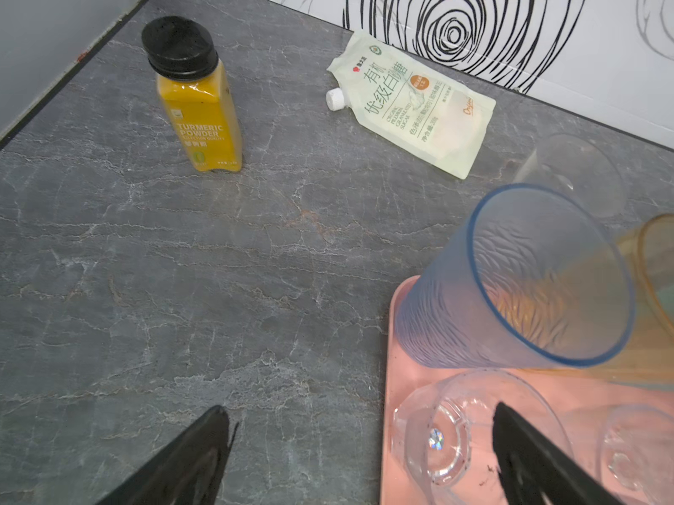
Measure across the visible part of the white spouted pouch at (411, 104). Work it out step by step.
Actual size ≈ 20.4 cm
Endpoints: (331, 62), (481, 141)
Size in the image = √((481 − 331)² + (141 − 62)²) = 170 px
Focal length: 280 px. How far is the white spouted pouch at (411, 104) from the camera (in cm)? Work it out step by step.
Depth = focal length × actual size ÷ size in the image = 280 × 20.4 ÷ 170 = 33.6 cm
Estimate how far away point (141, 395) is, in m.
0.199
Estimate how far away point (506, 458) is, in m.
0.085
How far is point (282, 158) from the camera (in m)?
0.296
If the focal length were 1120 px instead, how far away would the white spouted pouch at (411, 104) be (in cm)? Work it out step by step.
Depth = focal length × actual size ÷ size in the image = 1120 × 20.4 ÷ 170 = 134.4 cm
